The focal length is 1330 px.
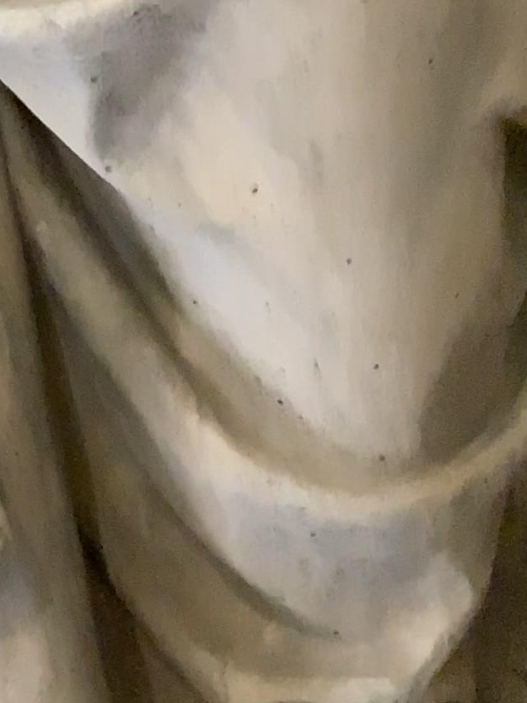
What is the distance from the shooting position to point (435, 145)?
3.56ft

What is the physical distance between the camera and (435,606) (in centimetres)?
127

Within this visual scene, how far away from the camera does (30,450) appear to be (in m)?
1.22

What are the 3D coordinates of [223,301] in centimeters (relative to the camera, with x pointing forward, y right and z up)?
(118, -4, 5)

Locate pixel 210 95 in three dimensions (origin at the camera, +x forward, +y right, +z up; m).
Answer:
(1.07, -0.04, 0.21)

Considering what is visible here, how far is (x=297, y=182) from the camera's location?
3.53 feet

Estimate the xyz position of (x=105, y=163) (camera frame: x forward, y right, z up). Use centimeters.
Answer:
(114, -14, 16)

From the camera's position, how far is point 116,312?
1.23 m

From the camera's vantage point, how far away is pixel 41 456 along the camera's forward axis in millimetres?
1243

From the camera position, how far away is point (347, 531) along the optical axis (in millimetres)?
1192

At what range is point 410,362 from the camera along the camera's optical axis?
1.15m

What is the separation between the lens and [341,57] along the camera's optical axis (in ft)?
3.36
